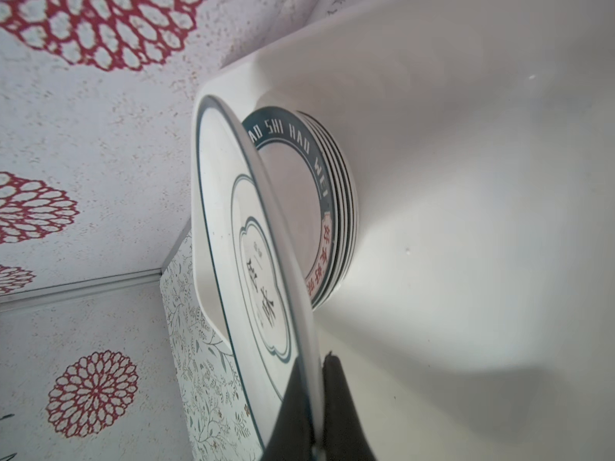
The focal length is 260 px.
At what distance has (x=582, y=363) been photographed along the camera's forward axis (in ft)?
0.413

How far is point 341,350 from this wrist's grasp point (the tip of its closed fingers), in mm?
162

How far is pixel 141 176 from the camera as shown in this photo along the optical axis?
1.413 ft

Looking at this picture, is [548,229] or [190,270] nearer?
[548,229]

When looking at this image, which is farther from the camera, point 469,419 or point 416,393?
point 416,393

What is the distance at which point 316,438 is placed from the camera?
0.218 feet

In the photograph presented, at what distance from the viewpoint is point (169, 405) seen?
740mm

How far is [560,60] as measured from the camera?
0.388ft

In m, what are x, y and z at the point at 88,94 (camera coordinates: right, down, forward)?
(-0.235, -0.137, 0.286)

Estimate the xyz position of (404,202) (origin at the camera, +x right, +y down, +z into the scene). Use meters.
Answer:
(0.072, -0.019, 0.187)

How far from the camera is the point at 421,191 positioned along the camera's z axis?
178 millimetres

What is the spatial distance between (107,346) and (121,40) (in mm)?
743

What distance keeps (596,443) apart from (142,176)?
1.793ft

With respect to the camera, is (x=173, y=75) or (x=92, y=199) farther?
(x=92, y=199)

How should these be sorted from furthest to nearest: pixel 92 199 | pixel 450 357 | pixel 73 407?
pixel 73 407 → pixel 92 199 → pixel 450 357

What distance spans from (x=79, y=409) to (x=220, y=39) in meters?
0.827

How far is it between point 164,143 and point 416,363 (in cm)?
40.9

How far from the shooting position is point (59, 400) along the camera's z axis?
63.1 centimetres

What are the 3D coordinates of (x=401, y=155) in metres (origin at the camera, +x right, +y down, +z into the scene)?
(0.069, -0.052, 0.186)

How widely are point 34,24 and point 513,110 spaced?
0.364 m

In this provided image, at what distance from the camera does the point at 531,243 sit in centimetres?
13.6

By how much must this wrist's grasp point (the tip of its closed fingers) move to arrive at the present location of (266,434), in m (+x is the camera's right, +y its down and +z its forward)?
(-0.030, 0.072, 0.072)

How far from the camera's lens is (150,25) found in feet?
0.814

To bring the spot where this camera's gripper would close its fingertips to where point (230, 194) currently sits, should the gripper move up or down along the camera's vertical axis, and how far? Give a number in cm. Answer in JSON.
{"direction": "up", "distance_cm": 7.1}

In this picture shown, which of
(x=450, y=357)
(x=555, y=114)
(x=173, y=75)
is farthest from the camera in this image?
(x=173, y=75)

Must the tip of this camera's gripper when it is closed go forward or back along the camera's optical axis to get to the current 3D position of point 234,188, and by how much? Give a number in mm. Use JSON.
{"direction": "forward", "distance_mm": 68}

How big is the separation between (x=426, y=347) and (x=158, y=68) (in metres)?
0.363
